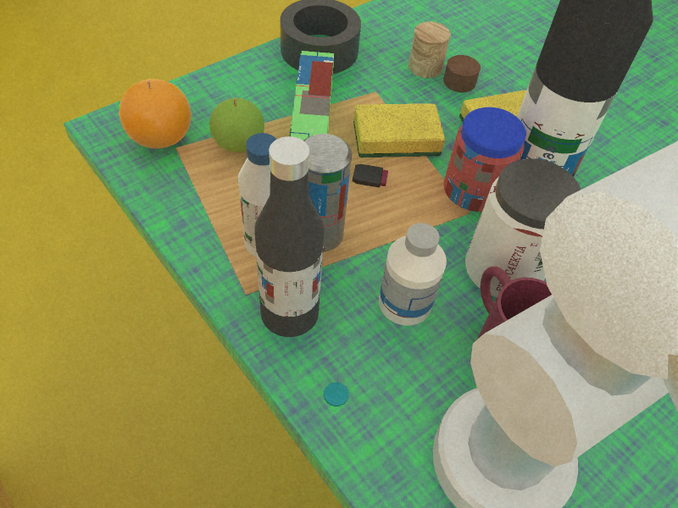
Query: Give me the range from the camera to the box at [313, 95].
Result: 0.805 meters.
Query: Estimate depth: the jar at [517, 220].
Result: 0.593 meters.
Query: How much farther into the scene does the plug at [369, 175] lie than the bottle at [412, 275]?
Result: 0.176 meters.
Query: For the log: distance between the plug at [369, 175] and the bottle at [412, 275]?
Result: 0.212 meters.
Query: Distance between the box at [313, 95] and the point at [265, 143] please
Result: 0.233 meters.
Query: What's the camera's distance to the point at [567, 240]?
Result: 0.307 meters.
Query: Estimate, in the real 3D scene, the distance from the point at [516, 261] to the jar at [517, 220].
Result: 0.052 meters.
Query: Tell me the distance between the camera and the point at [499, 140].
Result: 0.683 meters.
